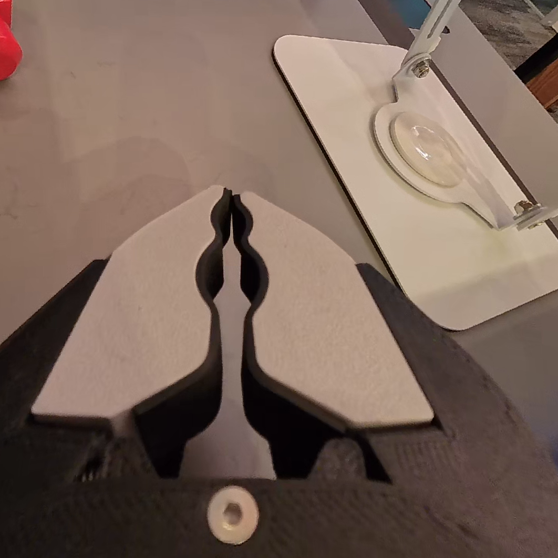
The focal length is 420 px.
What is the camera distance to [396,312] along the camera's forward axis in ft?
0.290

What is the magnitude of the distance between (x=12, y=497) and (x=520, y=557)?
0.207ft

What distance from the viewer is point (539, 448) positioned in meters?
0.070

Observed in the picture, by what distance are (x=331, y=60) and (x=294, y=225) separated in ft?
0.807

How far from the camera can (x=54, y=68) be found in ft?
0.615

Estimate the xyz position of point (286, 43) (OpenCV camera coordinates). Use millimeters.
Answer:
(5, -170, 283)

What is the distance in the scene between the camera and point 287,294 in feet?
0.294

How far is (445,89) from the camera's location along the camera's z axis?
1.176 feet

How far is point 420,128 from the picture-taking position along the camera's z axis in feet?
0.973

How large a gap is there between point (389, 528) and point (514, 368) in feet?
0.749

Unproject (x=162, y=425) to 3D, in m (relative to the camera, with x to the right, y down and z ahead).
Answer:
(-0.019, 0.023, 0.071)

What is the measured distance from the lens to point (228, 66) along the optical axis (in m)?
0.249

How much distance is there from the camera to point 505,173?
0.338m

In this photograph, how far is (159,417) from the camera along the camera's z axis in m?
0.069

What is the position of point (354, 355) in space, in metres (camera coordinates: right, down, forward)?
(0.013, 0.012, 0.079)
